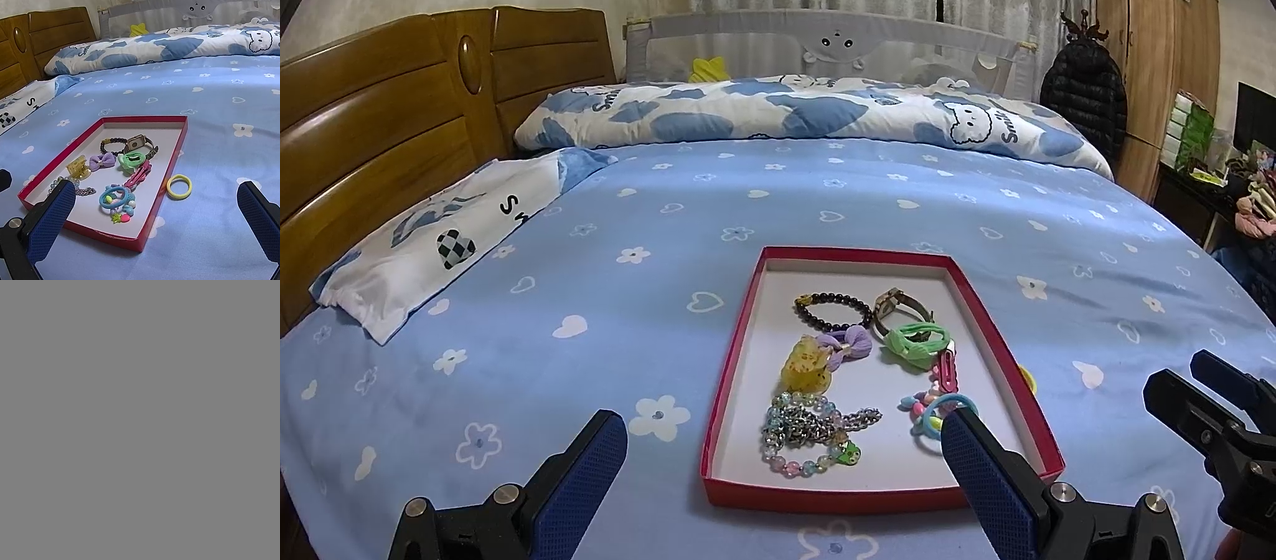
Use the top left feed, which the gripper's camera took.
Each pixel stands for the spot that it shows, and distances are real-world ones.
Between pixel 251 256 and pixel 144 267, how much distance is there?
0.108 m

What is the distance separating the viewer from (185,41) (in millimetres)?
937

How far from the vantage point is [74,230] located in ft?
0.698

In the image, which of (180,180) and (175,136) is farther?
(175,136)

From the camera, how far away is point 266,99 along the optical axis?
41.6cm

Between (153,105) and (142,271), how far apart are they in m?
0.428

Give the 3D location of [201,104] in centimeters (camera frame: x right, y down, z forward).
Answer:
(15.2, -8.7, 46.4)

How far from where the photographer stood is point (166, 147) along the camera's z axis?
34.8cm

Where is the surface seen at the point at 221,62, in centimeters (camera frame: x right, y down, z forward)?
(36.9, -34.9, 77.6)

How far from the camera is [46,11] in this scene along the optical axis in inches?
45.32

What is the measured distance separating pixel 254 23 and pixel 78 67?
1.281m

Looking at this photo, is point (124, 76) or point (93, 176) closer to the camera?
point (93, 176)

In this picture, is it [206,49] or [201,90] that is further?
[206,49]

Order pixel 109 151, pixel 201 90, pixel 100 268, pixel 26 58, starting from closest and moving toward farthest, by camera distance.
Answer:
pixel 100 268
pixel 109 151
pixel 201 90
pixel 26 58

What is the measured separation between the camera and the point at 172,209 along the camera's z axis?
0.229m

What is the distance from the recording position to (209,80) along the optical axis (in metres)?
0.606

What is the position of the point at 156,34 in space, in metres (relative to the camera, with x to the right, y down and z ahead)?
(0.103, -0.702, 1.155)

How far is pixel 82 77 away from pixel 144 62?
349 mm

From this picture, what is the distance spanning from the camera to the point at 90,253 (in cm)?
19.0

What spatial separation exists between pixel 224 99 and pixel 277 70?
0.369 m

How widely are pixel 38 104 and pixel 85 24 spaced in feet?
3.940

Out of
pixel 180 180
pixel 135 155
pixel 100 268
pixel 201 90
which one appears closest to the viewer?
pixel 100 268

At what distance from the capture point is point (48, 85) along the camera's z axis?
0.858 metres
